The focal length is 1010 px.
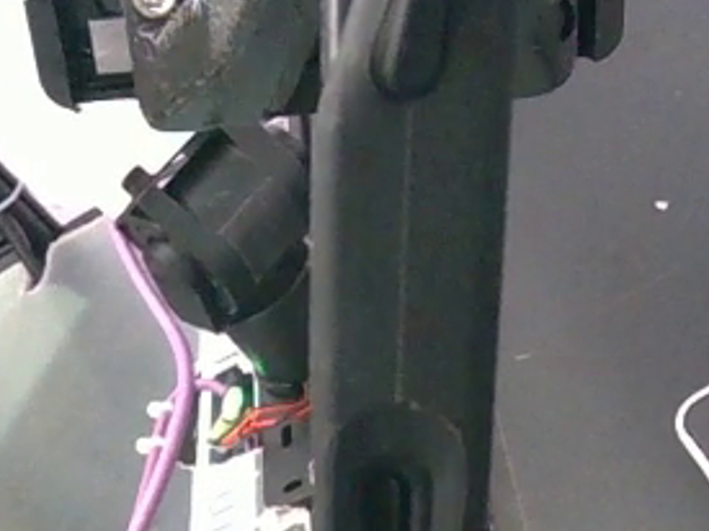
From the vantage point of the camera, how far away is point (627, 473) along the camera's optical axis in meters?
0.404

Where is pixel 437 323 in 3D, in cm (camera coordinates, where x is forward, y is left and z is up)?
(6.6, -0.5, -0.4)

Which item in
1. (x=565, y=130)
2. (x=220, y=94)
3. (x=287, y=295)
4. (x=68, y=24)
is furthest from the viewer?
(x=565, y=130)

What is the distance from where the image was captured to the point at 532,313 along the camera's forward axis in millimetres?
502

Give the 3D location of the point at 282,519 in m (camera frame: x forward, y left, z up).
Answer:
(0.482, 0.035, -0.124)

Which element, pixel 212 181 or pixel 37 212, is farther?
pixel 37 212

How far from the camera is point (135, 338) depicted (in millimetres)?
677

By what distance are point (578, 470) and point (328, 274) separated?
37.4 centimetres

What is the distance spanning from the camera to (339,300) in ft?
0.218

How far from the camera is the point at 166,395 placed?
2.004 feet

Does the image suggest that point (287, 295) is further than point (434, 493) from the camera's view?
Yes

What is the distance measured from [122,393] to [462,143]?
0.600 metres

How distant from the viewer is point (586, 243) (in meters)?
0.518

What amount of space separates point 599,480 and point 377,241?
0.369 meters

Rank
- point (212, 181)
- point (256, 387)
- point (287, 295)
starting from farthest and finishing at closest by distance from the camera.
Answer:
point (256, 387)
point (287, 295)
point (212, 181)

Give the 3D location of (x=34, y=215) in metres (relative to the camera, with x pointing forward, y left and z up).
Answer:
(0.835, 0.260, 0.040)

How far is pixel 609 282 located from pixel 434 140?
44.3 centimetres

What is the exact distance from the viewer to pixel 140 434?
595 mm

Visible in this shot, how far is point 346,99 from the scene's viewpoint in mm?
64

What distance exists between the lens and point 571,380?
1.500 ft

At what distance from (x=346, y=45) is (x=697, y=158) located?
49.3cm

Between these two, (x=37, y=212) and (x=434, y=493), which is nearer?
(x=434, y=493)

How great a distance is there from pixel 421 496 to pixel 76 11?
0.129 m
